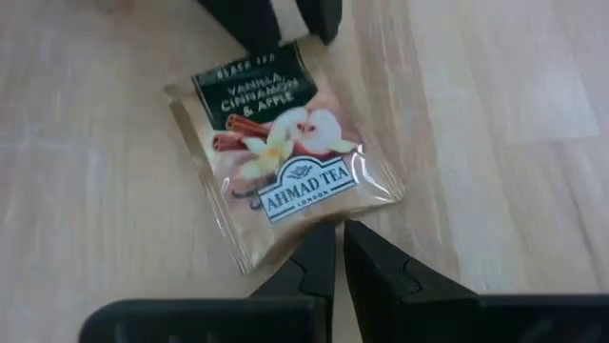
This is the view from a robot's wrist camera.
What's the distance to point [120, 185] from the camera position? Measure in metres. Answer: 0.11 metres.
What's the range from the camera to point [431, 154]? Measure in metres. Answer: 0.12 metres.
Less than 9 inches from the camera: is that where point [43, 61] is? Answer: Yes.
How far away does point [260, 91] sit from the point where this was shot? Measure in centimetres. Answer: 12 centimetres.
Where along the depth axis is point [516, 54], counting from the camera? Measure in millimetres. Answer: 130 millimetres.
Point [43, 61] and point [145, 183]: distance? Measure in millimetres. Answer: 68 millimetres.
